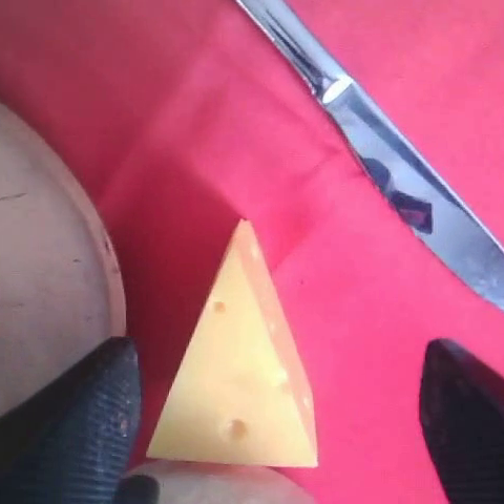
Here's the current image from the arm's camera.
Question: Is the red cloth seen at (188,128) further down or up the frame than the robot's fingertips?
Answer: The red cloth seen at (188,128) is further up in the frame.

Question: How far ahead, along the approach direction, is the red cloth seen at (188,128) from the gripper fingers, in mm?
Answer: Close to 54 mm.

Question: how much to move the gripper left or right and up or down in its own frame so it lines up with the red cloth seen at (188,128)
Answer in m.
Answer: Move 0.026 m to the left and 0.047 m up.

